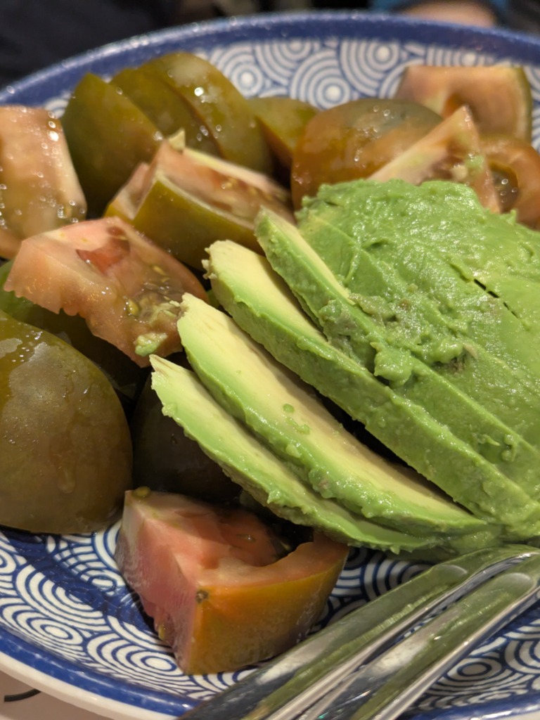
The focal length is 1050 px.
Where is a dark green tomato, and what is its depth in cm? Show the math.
Location: (356, 141)
Endpoints: (291, 171), (426, 108)
Span in pixels = √((426 − 291)² + (171 − 108)²) = 149 px
Actual span ≈ 4.1 cm
Depth = focal length × actual span ÷ span in pixels = 1050 × 4.1 ÷ 149 = 28.9 cm
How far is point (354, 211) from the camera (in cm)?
25.2
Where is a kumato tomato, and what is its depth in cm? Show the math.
Location: (221, 579)
Endpoints: (118, 540), (317, 618)
Span in pixels = √((317 − 118)² + (618 − 540)²) = 214 px
Actual span ≈ 4.5 cm
Depth = focal length × actual span ÷ span in pixels = 1050 × 4.5 ÷ 214 = 22.1 cm
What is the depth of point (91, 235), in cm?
26.2
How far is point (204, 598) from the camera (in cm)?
21.1
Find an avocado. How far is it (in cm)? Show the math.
Location: (310, 429)
Endpoints: (178, 323), (460, 534)
Span in pixels = √((460 − 178)² + (534 − 323)²) = 352 px
Actual span ≈ 7.4 cm
Depth = focal length × actual span ÷ span in pixels = 1050 × 7.4 ÷ 352 = 22.1 cm
